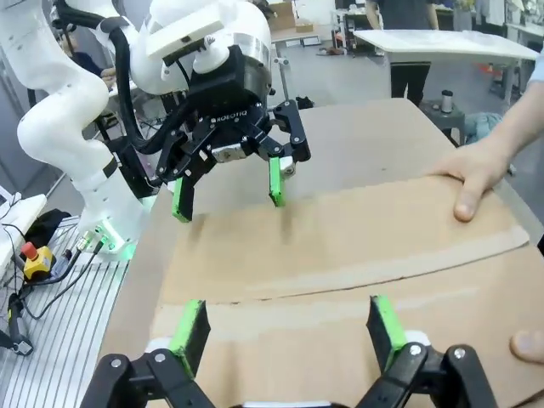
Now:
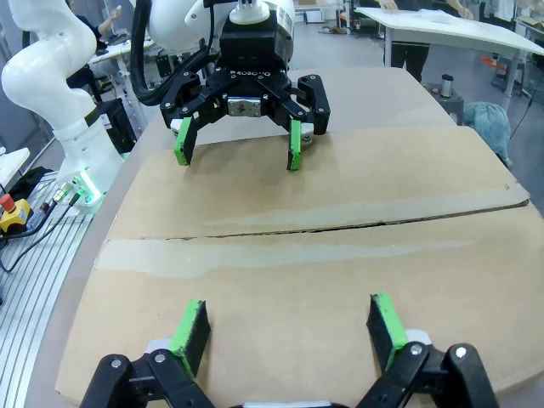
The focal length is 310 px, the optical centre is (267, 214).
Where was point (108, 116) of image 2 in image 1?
[117, 154]
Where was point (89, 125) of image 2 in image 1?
[108, 176]
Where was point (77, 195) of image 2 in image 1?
[101, 243]
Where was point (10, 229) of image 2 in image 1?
[34, 276]
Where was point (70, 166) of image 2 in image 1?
[92, 215]
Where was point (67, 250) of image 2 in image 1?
[95, 297]
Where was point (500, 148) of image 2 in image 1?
hidden
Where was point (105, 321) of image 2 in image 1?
hidden
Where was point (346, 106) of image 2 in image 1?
[358, 149]
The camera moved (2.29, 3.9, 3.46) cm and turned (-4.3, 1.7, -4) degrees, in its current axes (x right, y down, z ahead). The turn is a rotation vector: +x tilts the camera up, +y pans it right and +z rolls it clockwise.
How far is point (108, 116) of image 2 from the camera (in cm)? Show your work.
Match in image 1: (117, 154)
Lens distortion: too large to triangulate
Depth by eye ≈ 202.9 cm
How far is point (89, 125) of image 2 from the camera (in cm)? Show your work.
Match in image 1: (108, 176)
Lens distortion: too large to triangulate
Depth by eye ≈ 62.6 cm
